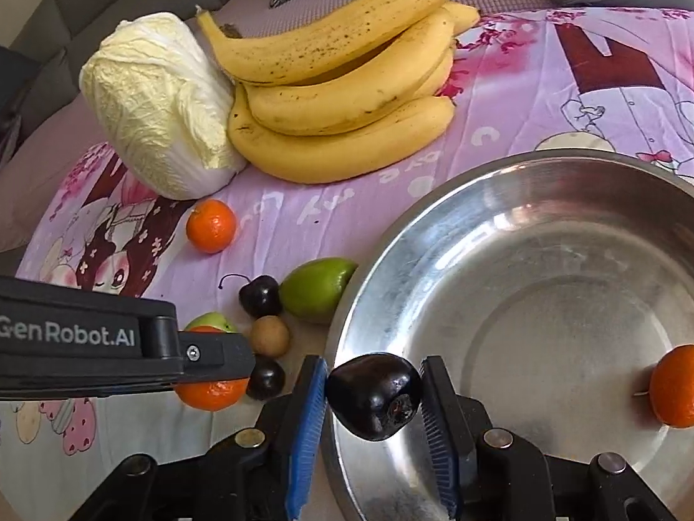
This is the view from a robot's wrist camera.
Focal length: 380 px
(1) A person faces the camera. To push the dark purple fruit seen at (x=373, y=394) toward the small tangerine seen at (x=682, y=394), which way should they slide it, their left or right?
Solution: Left.
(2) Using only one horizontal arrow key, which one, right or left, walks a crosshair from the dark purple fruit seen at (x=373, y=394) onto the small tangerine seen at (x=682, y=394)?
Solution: Right.
